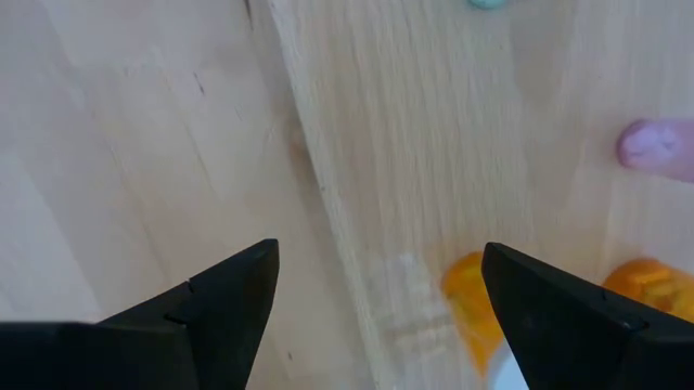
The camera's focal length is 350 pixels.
- fingertip-to-orange bottle at column 472, row 309 distance: 0.08 m
